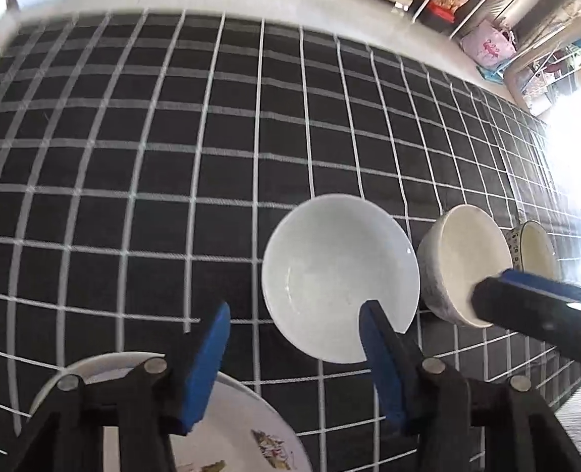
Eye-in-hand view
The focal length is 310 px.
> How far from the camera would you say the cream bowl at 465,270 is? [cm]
27.3 cm
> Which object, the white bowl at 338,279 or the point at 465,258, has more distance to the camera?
The point at 465,258
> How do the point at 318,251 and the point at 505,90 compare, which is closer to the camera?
The point at 318,251
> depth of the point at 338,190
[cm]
27.7 cm
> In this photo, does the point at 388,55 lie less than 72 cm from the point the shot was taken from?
Yes
